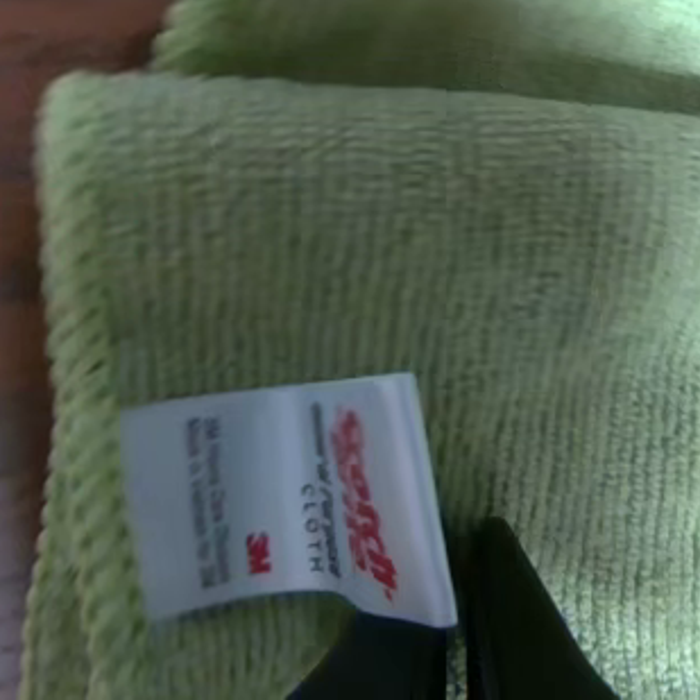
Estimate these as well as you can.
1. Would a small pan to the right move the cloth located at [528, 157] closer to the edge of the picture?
no
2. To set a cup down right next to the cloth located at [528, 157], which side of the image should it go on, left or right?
right
